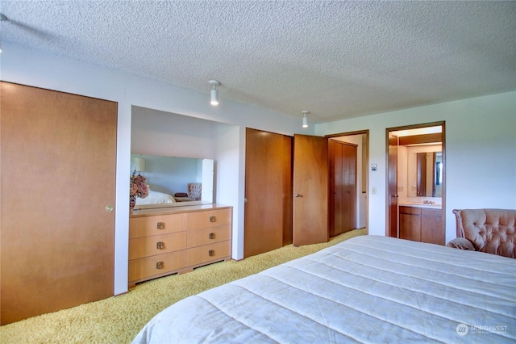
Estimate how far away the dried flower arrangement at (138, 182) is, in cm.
286.3
